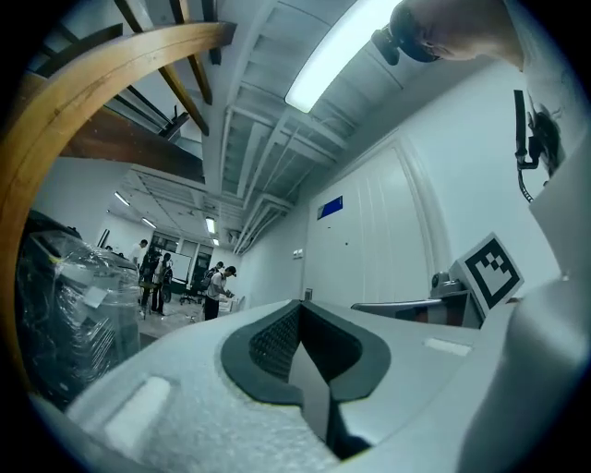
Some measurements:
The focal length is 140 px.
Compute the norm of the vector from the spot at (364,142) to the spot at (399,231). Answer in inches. 31.3 inches
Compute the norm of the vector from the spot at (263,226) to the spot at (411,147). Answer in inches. 96.1 inches
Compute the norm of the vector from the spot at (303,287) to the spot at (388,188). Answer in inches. 39.2 inches
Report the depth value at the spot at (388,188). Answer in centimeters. 68.9 centimeters
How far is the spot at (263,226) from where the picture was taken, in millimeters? 2630 millimeters
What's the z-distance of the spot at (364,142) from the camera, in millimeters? 933 millimeters
